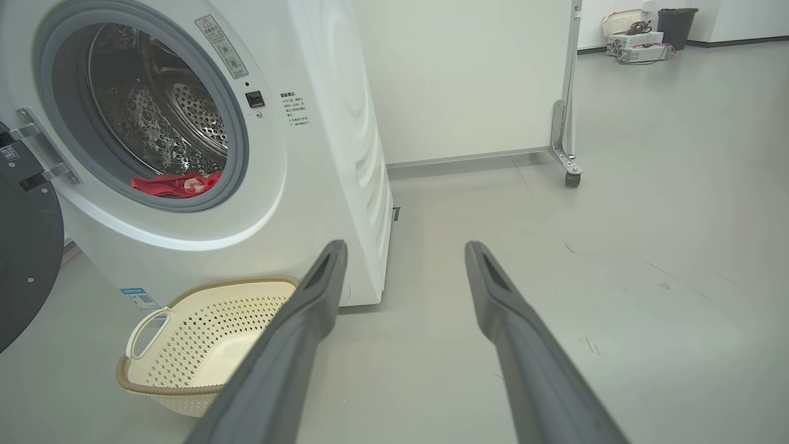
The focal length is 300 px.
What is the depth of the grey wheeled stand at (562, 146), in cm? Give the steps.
Real size ≈ 26.4 cm
Endpoints: (553, 108), (572, 187)
Apparent size = √((572 - 553)² + (187 - 108)²) = 81 px
Distance = focal length × real size / apparent size = 300 × 26.4 / 81 = 97.8 cm
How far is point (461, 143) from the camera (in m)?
1.019
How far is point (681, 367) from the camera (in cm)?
45.5
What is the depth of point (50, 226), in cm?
46.9
